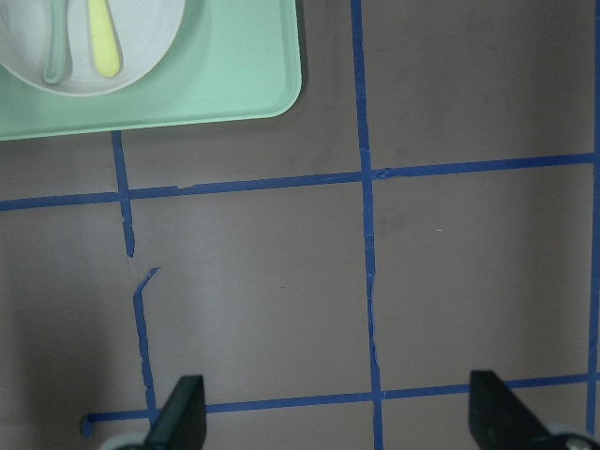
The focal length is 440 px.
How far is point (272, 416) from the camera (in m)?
0.479
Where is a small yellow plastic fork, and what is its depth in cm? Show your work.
Position in the image: (107, 60)
Opposite edges: (92, 39), (114, 36)
Apparent size = sqrt((114 - 92)^2 + (39 - 36)^2) = 22 px
Physical size ≈ 2.1 cm
Distance from the camera = focal length * physical size / apparent size = 440 * 2.1 / 22 = 42.0 cm
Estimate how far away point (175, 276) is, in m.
0.449
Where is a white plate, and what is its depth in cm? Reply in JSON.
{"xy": [146, 23], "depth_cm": 40.6}
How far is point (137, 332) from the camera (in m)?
0.458
